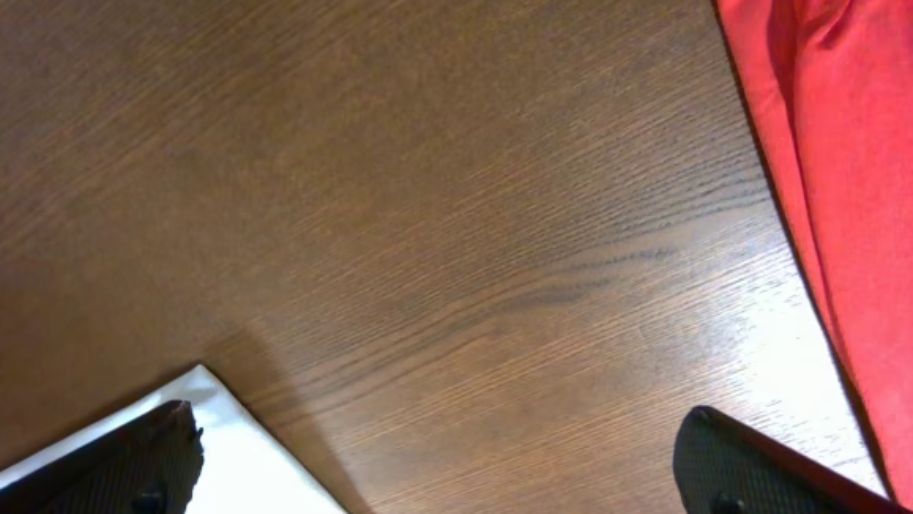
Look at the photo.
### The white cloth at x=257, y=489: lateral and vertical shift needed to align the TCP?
left 11.6 cm, down 20.9 cm

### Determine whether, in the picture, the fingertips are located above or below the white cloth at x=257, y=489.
above

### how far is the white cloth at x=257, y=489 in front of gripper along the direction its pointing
roughly 15.9 cm

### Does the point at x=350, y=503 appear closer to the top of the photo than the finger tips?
no

